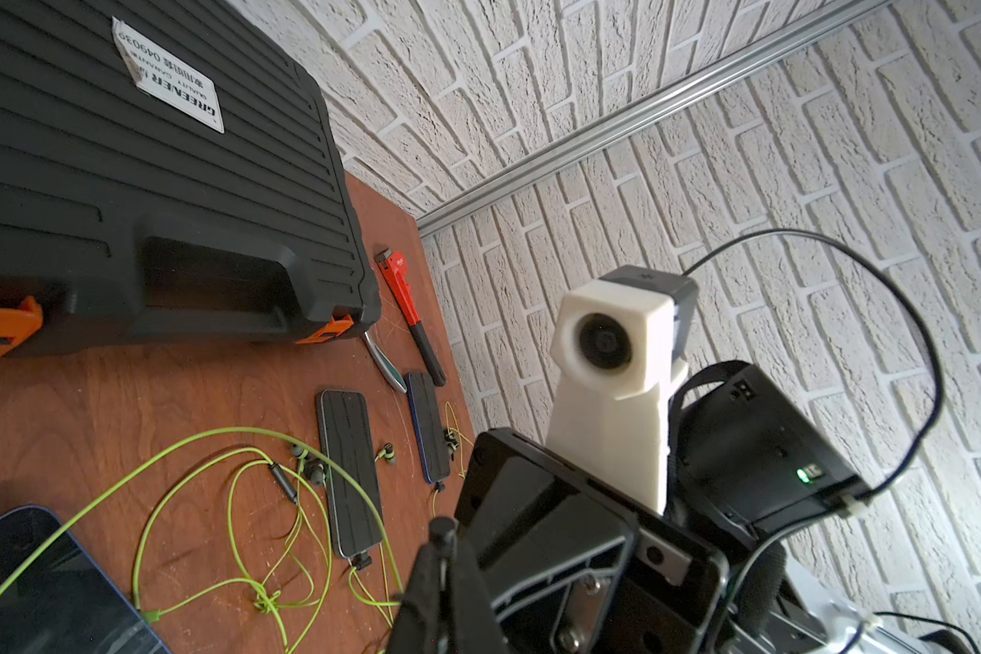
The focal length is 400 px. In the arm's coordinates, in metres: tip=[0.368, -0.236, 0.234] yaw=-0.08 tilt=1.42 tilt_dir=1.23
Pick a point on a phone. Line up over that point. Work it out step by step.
Phone: at (60, 624)
Spot straight below the gripper: (19, 644)
Offset right in the image ≈ 0.010 m
Offset up in the image ≈ 0.008 m
Image right, in the arm's axes = (cos(yaw), sin(yaw)) = (cos(-0.08), sin(-0.08)) = (0.997, -0.080)
Image up, in the arm's axes = (-sin(yaw), cos(yaw)) = (0.080, 0.997)
Move = offset right · image right + offset up · image up = 0.010 · (0.997, -0.080) + 0.008 · (0.080, 0.997) = (0.011, 0.007) m
Target = tip + move = (0.368, -0.236) + (0.011, 0.007) = (0.379, -0.229) m
Length of the move = √(0.011² + 0.007²) = 0.013 m
Lined up before moving (within 0.02 m)? 0.013 < 0.02, so yes
